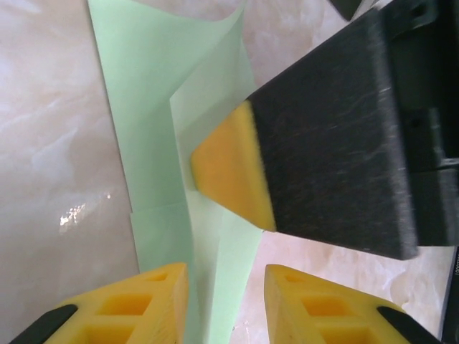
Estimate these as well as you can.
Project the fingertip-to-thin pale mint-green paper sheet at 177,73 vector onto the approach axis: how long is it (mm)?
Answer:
84 mm
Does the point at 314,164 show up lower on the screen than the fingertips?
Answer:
no
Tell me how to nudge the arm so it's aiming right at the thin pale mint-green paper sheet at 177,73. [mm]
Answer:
26 mm left, then 55 mm up
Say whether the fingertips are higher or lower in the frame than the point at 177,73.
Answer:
lower
